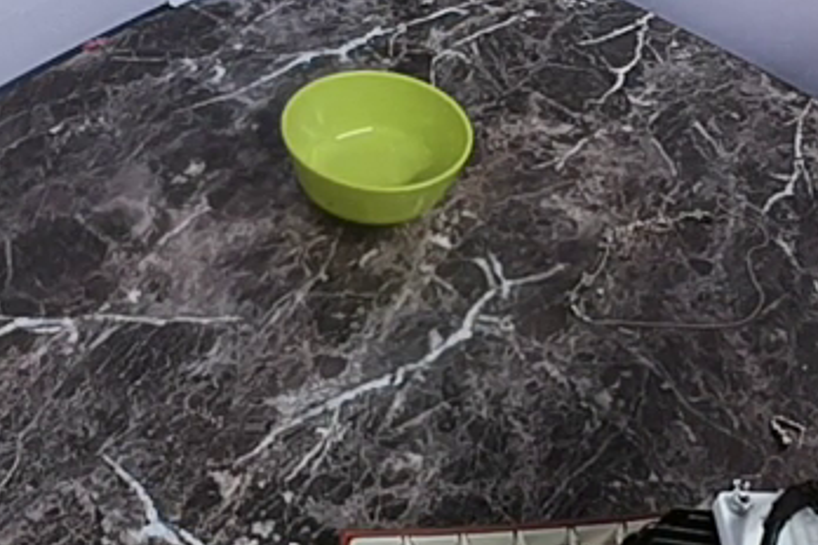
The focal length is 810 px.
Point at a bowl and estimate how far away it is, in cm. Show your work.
Location: (379, 139)
Opposite edges: (287, 147), (471, 147)
Apparent span = 471 - 287 = 184 px
Actual span ≈ 10.9 cm
Distance from the camera = focal length × actual span / apparent span = 810 × 10.9 / 184 = 48.0 cm
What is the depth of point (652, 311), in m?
0.472
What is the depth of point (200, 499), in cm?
34.6
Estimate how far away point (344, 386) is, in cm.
40.4
